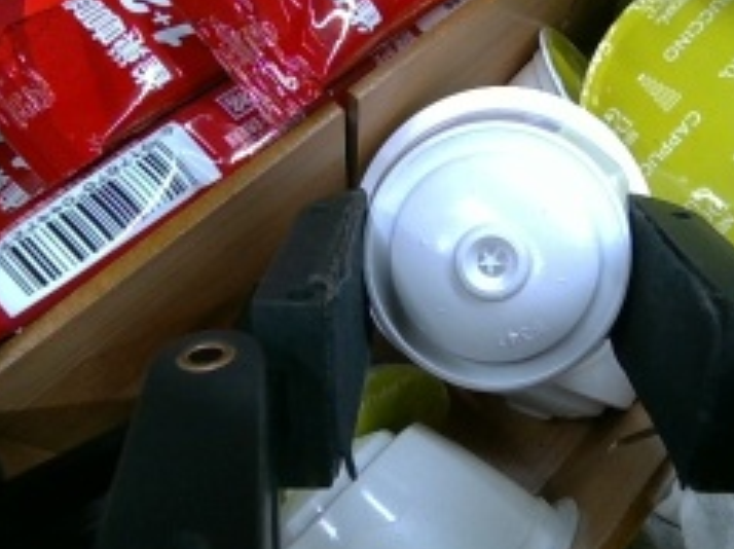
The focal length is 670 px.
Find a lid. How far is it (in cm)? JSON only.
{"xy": [498, 183], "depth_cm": 8.9}
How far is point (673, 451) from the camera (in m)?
0.080
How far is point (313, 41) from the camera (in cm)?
10.0
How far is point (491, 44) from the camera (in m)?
0.129
